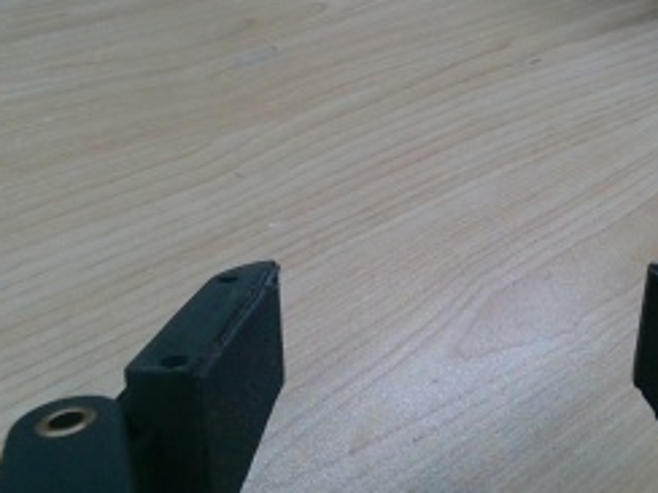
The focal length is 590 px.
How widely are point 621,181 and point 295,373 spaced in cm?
14.3

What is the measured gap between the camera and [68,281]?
0.189m

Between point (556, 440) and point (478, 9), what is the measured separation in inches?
10.51

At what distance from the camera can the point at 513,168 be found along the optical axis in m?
0.221

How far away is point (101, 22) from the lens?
1.068 feet

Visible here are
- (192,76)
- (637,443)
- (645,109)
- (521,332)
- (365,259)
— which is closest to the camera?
(637,443)

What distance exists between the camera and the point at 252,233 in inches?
7.93

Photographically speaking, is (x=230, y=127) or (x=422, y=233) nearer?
(x=422, y=233)

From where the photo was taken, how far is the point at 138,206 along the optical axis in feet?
0.703

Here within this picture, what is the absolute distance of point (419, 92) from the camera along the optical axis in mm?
264

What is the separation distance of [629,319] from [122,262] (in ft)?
0.517

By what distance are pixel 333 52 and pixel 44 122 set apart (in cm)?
13.2

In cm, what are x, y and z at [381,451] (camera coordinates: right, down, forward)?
(1.3, 5.0, 14.1)

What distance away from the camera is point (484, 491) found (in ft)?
0.431

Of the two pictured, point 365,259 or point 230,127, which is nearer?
point 365,259

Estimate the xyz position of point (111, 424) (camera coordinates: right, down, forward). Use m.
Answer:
(-0.023, 0.019, 0.066)

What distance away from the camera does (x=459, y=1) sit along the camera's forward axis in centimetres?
33.9

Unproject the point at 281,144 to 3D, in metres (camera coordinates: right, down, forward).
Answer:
(-0.018, -0.040, 0.239)

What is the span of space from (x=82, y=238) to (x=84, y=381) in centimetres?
5.8

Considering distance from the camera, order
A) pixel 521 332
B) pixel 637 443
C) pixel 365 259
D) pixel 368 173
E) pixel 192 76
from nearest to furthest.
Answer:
pixel 637 443 → pixel 521 332 → pixel 365 259 → pixel 368 173 → pixel 192 76

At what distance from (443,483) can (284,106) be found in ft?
0.579

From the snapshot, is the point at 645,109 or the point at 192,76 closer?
the point at 645,109

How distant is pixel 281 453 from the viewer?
143 mm
